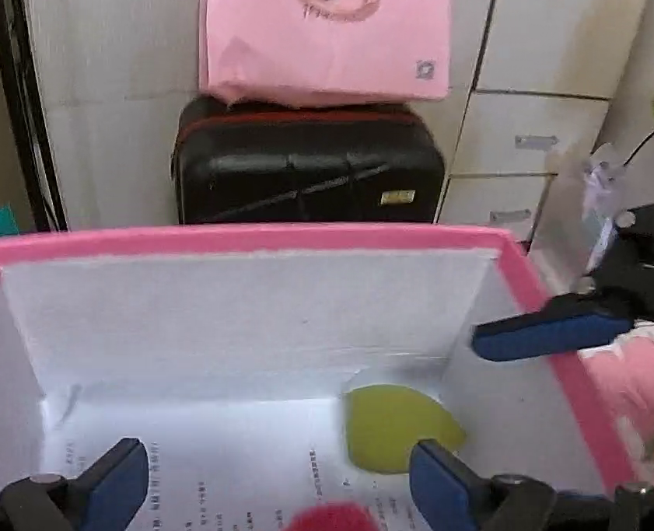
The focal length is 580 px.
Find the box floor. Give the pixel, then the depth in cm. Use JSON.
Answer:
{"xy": [219, 496], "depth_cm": 23.6}

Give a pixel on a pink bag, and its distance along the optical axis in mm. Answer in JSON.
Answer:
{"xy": [324, 26], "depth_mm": 680}

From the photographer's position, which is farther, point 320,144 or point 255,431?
point 320,144

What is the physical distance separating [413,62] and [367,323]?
1.835 feet

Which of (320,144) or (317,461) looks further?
(320,144)

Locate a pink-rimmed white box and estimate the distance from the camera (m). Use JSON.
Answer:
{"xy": [243, 241], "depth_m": 0.209}

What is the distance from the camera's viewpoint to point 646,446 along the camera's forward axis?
0.952 ft

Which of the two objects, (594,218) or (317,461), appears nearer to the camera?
(317,461)

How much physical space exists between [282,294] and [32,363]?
0.114 m

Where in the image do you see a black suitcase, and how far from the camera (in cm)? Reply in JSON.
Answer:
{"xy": [309, 162], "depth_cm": 71.2}

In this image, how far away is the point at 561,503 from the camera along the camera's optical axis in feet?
0.292

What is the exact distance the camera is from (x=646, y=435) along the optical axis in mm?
296

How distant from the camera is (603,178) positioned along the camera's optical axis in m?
1.057

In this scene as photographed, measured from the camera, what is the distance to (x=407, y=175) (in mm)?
751

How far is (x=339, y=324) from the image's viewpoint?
24.5 centimetres

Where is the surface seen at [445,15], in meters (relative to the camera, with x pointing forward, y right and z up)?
(0.703, 0.160, 0.329)

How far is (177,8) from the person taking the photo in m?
0.732

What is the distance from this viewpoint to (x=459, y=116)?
99.6cm

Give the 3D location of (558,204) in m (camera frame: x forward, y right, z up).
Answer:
(1.146, 0.485, 0.134)

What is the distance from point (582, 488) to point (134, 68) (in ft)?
2.588

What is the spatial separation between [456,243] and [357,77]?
0.536 meters
